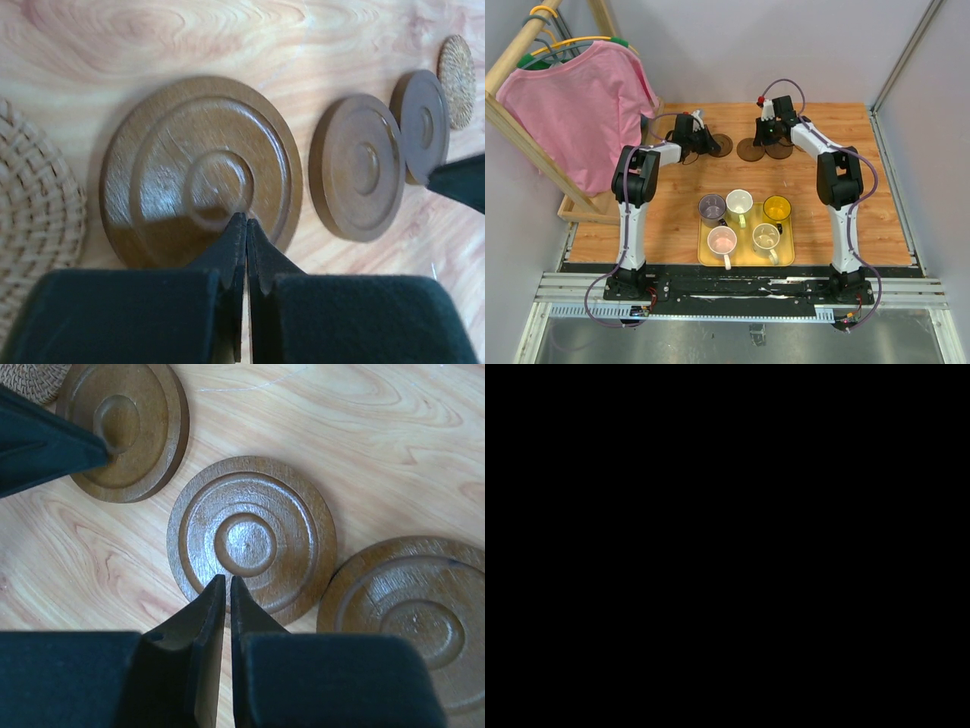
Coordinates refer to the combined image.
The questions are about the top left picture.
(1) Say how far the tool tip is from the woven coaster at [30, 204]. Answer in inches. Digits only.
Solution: 3.5
